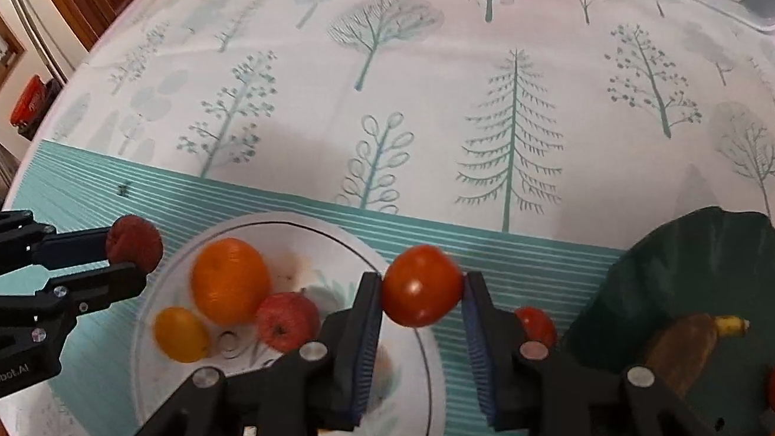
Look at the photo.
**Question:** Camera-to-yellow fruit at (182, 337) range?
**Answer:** 14.8 centimeters.

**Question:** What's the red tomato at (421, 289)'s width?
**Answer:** 2.8 centimeters.

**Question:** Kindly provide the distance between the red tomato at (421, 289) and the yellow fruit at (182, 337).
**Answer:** 14.0 centimeters.

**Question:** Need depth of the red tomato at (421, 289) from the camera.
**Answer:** 10.9 centimeters.

